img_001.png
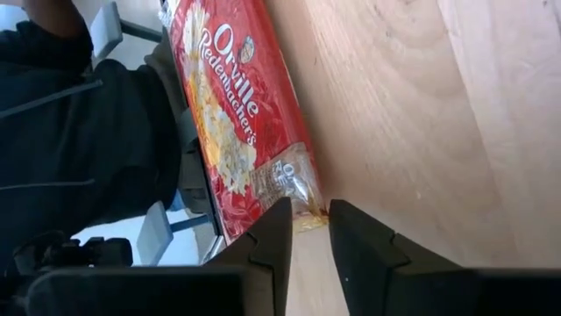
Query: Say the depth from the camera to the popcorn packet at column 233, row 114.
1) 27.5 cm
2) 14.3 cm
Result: 2
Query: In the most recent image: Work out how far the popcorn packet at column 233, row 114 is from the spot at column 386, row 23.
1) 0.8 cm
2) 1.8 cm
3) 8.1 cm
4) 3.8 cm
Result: 3
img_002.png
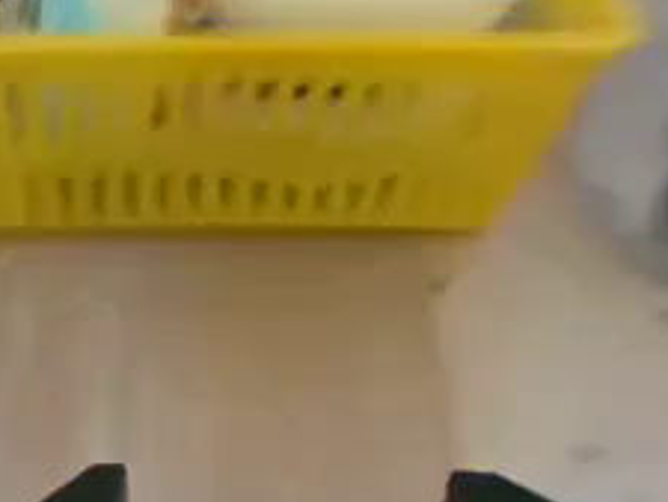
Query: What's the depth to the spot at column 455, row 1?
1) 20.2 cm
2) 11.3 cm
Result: 1
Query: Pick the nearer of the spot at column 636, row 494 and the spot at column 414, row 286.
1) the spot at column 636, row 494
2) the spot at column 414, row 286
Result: 1
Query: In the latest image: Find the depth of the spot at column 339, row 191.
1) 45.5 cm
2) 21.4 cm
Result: 2
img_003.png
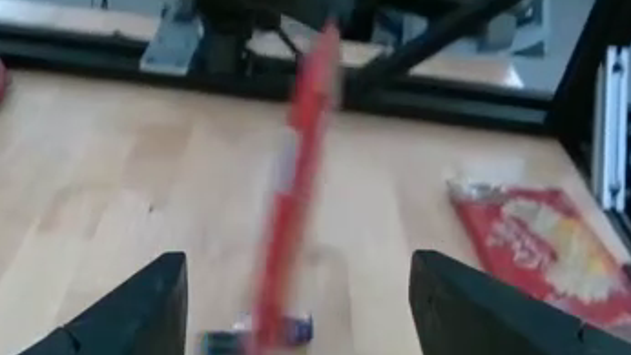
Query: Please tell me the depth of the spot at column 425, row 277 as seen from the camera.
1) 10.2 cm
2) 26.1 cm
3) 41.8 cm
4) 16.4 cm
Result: 1
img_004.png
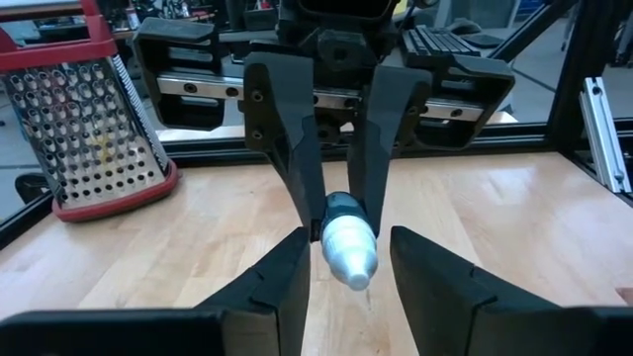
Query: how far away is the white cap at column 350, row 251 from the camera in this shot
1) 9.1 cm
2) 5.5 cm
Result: 1
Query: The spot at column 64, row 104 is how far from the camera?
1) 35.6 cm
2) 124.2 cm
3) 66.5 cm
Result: 1
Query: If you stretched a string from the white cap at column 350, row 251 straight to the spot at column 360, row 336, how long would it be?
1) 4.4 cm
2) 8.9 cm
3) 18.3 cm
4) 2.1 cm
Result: 3
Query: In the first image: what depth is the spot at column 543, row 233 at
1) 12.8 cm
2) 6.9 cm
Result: 2
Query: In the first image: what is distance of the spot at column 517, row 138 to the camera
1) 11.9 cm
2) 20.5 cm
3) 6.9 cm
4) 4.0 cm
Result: 3
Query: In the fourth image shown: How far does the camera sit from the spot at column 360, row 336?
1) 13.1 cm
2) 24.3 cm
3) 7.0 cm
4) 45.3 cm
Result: 2
